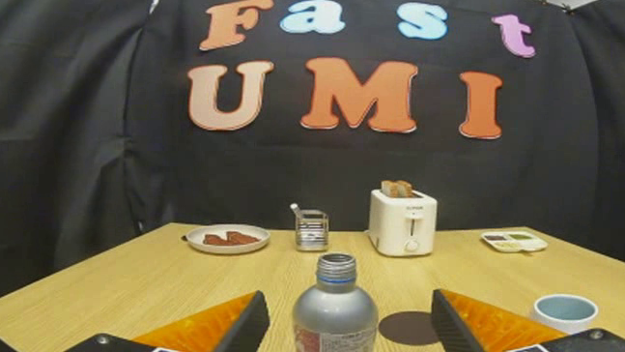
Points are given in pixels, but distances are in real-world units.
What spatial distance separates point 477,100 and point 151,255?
37.64 inches

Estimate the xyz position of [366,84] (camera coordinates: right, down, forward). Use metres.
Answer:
(0.148, -0.296, 0.849)

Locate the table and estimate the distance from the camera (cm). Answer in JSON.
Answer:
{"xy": [120, 290], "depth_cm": 40.4}

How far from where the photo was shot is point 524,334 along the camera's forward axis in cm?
8.0

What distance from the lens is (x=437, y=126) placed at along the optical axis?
0.83m

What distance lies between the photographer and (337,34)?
0.85 m

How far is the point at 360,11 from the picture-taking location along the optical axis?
0.84m

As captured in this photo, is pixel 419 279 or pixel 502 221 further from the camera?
pixel 502 221

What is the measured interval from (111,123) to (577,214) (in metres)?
1.57

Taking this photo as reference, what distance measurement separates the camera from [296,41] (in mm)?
867

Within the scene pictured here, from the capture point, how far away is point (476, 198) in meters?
0.82

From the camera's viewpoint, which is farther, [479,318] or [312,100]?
[312,100]

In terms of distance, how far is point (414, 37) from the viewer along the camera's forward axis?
82.1 centimetres

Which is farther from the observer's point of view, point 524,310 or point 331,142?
point 331,142

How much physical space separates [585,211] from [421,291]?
0.81 metres

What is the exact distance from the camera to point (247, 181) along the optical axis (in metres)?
0.90

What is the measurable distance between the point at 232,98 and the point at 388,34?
20.08 inches

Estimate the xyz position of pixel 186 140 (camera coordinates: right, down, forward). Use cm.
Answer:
(-38.9, -12.6, 92.1)
